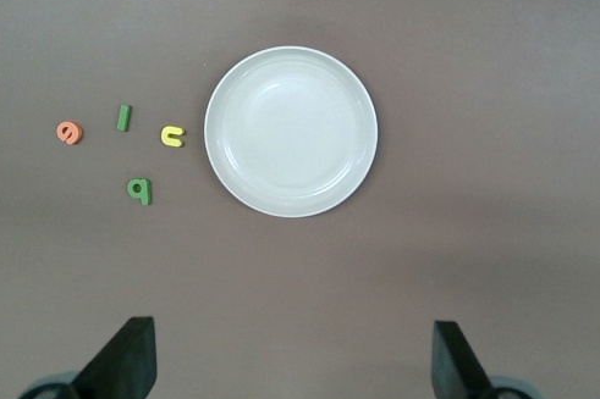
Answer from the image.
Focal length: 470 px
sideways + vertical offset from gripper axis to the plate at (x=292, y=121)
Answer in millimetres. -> 29 mm left, 58 mm up.
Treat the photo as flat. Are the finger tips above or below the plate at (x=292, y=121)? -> Below.
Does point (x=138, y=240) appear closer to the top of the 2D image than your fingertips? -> Yes.
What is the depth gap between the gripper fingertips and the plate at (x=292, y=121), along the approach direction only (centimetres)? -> Approximately 40.5 cm.
